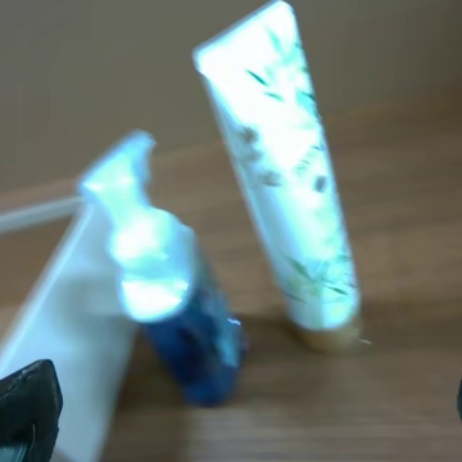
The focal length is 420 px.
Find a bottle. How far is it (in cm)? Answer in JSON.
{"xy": [173, 299], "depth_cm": 22.7}
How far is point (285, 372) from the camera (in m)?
0.29
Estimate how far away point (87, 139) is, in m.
0.64
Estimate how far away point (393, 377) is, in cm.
26.6
